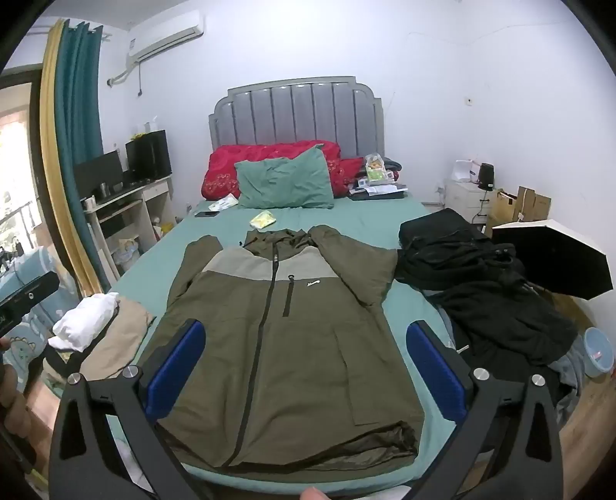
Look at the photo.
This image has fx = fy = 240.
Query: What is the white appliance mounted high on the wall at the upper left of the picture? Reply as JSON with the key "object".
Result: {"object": "air conditioner"}
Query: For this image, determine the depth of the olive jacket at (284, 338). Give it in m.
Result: Approx. 0.483 metres
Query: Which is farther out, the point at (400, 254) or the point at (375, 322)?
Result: The point at (400, 254)
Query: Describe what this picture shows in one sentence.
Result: A bedroom is seen from behind two gripper arms with blue pads, with a zip-up jacket spread out on a bed, pillows behind it, and piles of clothes on either side.
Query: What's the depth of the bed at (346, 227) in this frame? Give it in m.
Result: Approx. 1.018 metres
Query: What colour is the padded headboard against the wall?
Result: The padded headboard is grey.
